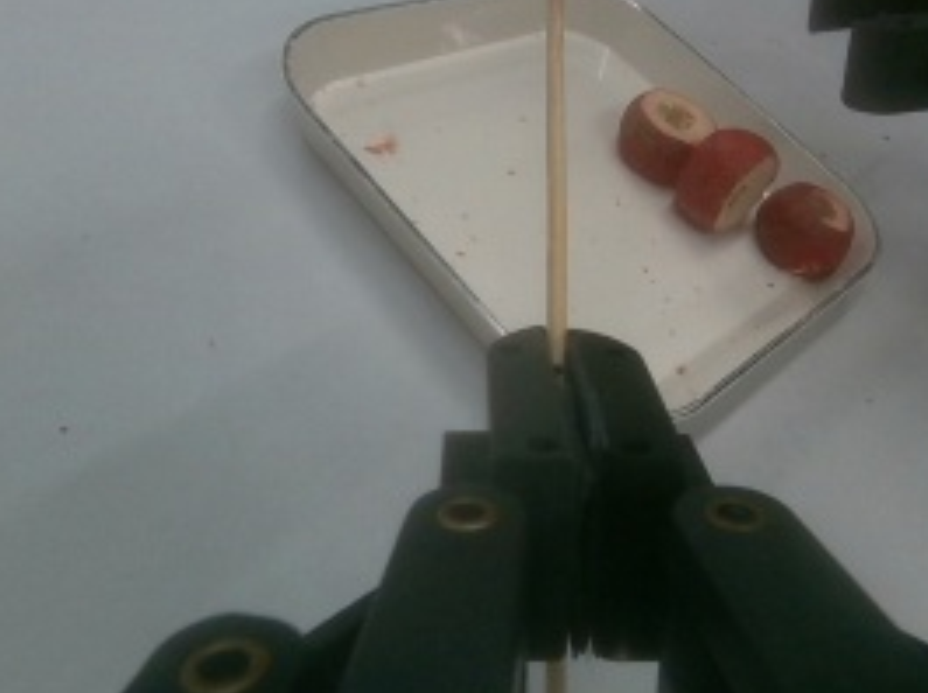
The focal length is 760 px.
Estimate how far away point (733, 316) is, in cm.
22.1
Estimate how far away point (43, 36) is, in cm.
20.5
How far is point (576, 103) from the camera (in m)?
0.258
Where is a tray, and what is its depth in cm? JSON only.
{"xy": [414, 75], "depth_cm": 24.1}
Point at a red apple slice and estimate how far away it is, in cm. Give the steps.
Position in the image: (726, 176)
Endpoints: (693, 226), (753, 135)
Apparent size = √((753 − 693)² + (226 − 135)²) = 109 px
Actual size ≈ 3.1 cm
Depth = focal length × actual size / apparent size = 760 × 3.1 / 109 = 21.6 cm
